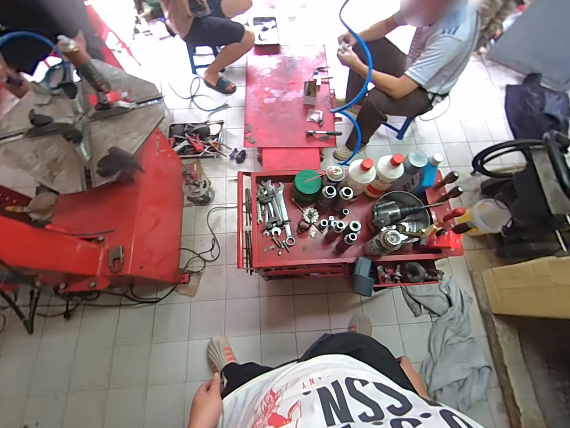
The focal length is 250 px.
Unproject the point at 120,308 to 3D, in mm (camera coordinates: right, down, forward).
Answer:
(-962, 553, 1439)

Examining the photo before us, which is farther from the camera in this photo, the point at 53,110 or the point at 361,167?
the point at 53,110

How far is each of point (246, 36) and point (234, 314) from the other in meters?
1.92

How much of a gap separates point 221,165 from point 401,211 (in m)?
1.32

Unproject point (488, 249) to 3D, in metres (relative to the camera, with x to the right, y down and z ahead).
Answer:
(1.416, 0.246, 1.711)

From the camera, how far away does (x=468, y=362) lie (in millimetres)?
1406

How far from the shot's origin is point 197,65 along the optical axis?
7.108 feet

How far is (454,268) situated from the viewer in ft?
5.65

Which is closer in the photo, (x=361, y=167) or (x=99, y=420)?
(x=361, y=167)

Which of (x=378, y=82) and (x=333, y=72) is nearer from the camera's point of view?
(x=378, y=82)

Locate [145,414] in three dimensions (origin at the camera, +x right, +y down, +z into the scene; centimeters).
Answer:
(-73.7, 106.0, 130.1)

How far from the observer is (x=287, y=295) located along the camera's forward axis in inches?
58.69

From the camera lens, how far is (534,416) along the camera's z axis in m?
1.33

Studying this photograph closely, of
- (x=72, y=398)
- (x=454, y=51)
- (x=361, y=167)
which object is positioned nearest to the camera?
(x=361, y=167)

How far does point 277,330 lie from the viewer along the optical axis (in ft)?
4.73

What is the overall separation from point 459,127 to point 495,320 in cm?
148.7

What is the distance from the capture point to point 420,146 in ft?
6.38

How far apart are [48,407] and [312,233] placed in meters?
1.71

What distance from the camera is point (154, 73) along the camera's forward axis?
6.956 feet

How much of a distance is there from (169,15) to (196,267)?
5.677ft

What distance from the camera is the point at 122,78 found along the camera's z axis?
113.4 centimetres

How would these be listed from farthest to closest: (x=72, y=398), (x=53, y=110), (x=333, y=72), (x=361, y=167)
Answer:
(x=333, y=72), (x=72, y=398), (x=53, y=110), (x=361, y=167)

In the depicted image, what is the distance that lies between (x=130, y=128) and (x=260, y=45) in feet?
4.96
